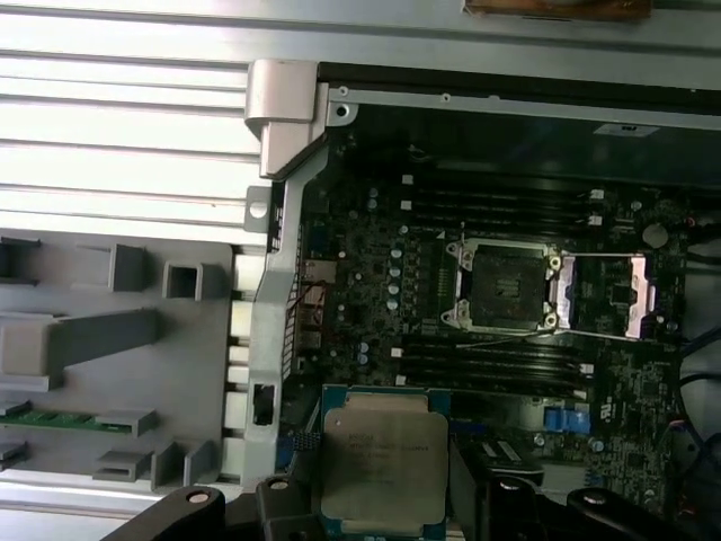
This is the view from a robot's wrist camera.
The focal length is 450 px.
How far does the cpu @ [383, 464] lie from the point of view of this shot? Answer in centimetres. No need to be exact.
I'd say 15 cm.
Does the point at [337, 505] appear closer to the camera than the point at [304, 33] in this picture?
yep
How far is the point at [230, 180] away from the cpu @ [383, 464]? Answer in centimetres. No need to be exact.
Looks like 30 cm.
What's the depth of the point at [492, 321] in this frame? Answer in centimetres. No need to be exact.
I'd estimate 36 cm.
